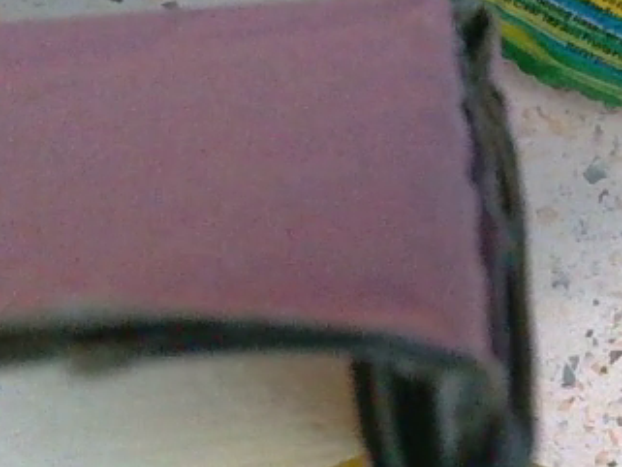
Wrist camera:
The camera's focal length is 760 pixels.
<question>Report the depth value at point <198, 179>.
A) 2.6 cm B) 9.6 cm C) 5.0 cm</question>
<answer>B</answer>
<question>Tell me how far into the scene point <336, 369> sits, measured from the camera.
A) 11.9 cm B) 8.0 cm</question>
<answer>A</answer>
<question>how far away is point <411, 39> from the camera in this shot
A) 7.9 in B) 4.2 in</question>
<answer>B</answer>
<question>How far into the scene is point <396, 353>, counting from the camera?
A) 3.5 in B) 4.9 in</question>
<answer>A</answer>
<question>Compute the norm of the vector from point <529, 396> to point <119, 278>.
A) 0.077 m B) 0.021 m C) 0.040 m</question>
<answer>A</answer>
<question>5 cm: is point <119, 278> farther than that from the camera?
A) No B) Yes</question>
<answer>B</answer>
